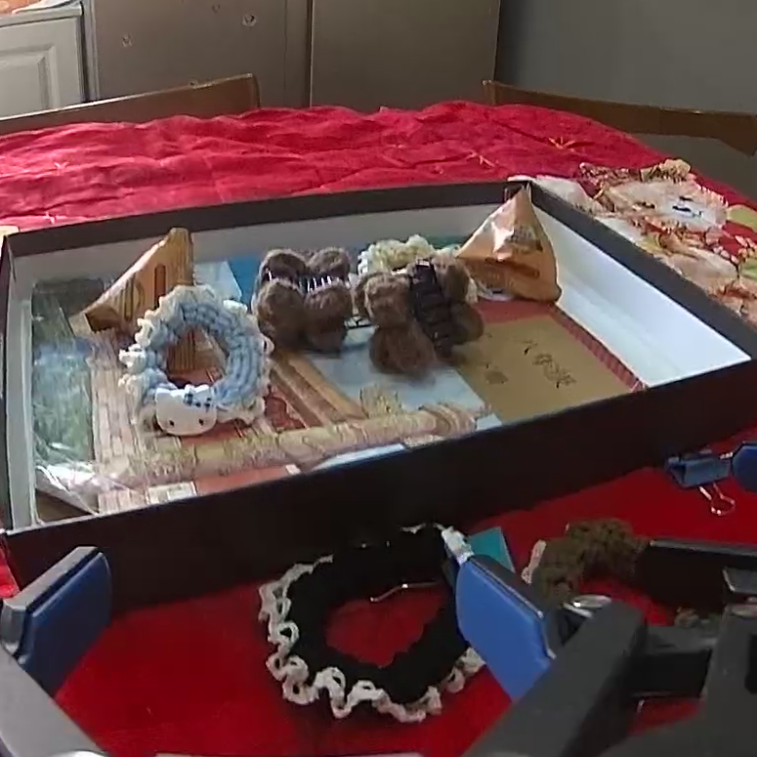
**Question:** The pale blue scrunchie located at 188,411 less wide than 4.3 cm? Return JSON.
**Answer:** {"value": false}

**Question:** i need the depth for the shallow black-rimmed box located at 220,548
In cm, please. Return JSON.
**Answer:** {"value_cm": 20.8}

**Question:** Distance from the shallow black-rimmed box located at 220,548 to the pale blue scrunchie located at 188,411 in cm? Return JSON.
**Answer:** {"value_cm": 7.2}

